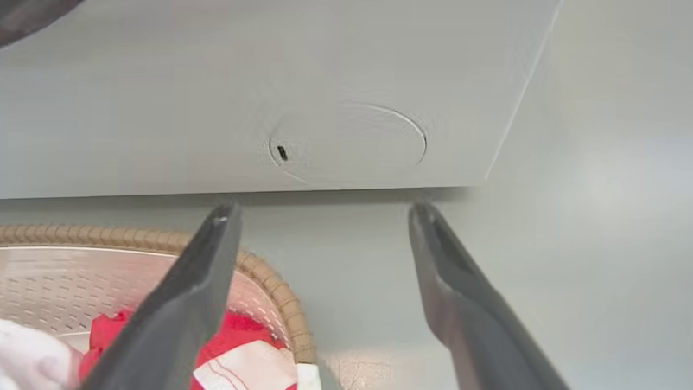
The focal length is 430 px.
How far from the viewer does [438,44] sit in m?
0.159

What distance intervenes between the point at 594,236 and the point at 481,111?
215 mm

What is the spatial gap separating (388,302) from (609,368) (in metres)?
0.162

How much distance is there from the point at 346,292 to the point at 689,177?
0.301 m

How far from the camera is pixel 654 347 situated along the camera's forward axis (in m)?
0.300

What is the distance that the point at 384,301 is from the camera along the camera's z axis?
33.1 centimetres

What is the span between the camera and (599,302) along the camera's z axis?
31.7 centimetres

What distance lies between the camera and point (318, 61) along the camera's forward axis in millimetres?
176

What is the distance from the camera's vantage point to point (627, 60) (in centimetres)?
40.8

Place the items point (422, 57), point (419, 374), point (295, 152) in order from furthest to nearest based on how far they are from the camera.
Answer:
point (419, 374) > point (295, 152) > point (422, 57)

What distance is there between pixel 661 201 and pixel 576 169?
0.069m

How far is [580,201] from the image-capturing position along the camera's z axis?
0.352 meters

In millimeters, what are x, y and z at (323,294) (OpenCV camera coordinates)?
(-19, 79, 336)

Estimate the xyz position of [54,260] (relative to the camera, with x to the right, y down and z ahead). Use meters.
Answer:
(-0.171, 0.038, 0.242)

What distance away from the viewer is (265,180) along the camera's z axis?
0.251m

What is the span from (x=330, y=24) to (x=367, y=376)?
0.806 feet

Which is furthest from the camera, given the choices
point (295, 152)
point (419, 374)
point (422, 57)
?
point (419, 374)

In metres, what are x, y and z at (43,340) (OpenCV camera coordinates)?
(-0.187, 0.089, 0.252)

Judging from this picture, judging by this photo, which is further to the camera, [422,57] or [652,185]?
[652,185]

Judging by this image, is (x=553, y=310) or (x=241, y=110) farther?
(x=553, y=310)

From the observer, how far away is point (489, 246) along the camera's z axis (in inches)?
13.49

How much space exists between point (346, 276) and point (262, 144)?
161 mm

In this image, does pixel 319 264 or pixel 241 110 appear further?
pixel 319 264
